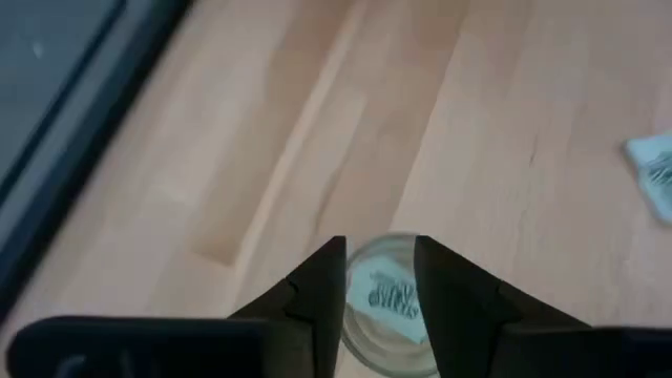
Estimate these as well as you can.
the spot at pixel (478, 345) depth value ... 2.5 in
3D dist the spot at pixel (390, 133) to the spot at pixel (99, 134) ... 9.1 in
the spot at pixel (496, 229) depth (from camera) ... 8.6 in
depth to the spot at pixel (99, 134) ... 10.6 in
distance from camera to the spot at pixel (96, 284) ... 9.5 in
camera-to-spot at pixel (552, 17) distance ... 10.3 in
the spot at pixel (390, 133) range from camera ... 9.8 in
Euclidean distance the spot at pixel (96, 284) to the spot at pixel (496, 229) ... 11.0 in
